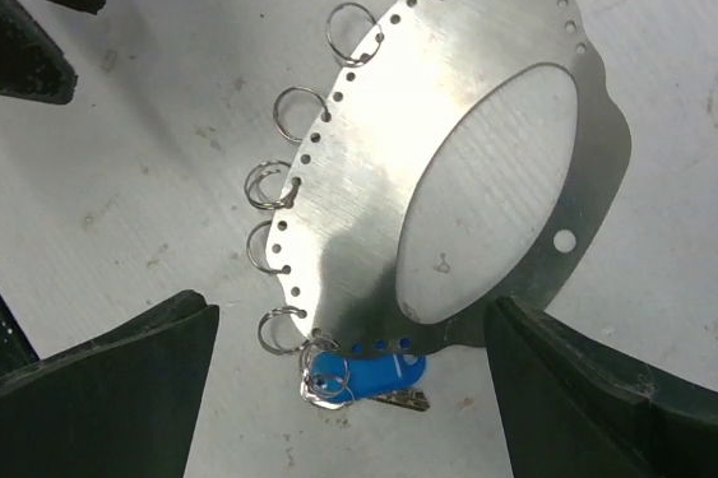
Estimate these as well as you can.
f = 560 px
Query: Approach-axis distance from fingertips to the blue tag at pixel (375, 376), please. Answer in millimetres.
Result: 19 mm
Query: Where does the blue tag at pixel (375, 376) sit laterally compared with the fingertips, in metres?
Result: 0.010 m to the right
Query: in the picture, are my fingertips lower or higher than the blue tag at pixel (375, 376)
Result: higher
